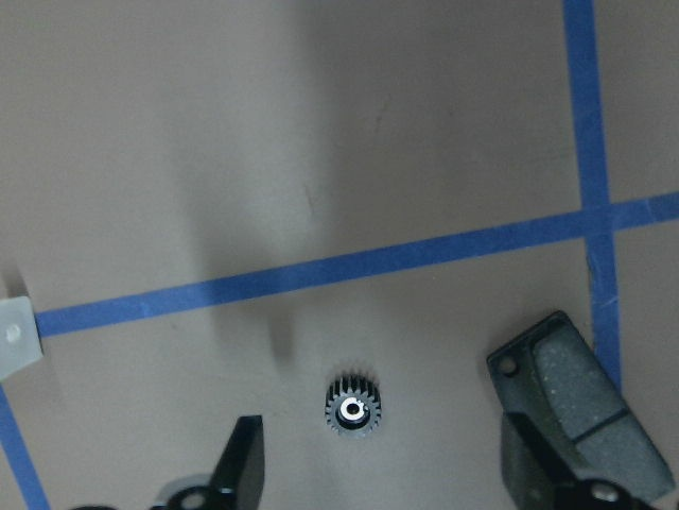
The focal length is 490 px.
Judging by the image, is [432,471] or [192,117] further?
[432,471]

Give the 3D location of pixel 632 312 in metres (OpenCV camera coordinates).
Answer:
(0.110, 0.021, 0.186)

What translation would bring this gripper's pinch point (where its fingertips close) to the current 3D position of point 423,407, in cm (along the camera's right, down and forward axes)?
(2.0, 0.2, 3.6)

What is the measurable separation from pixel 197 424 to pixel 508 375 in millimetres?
124

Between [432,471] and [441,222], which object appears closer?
[441,222]

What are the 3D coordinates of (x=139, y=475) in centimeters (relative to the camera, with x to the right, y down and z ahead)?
(-8.4, 9.1, 20.4)

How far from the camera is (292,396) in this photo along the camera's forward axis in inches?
7.69

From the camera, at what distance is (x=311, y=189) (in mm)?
176

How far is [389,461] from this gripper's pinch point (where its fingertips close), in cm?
5.0

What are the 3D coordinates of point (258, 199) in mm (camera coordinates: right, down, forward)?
(-30, -21, 177)

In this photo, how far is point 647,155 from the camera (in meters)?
0.17

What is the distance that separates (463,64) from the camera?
0.17 metres

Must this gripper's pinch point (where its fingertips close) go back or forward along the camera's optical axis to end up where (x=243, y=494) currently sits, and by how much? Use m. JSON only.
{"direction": "back", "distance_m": 0.030}

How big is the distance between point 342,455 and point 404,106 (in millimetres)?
138

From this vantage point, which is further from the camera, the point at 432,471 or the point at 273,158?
the point at 432,471

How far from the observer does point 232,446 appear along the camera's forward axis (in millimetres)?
138

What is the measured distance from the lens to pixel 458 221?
7.02 inches

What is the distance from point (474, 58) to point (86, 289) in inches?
6.39

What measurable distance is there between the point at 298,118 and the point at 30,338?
130mm

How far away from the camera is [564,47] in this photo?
164 mm

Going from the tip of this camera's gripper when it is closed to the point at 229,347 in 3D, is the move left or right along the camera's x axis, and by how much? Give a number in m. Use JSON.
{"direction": "left", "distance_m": 0.056}

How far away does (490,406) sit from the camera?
196 millimetres

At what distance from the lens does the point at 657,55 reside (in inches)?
6.47

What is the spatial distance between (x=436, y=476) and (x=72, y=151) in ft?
0.62

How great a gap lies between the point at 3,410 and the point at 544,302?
8.57 inches
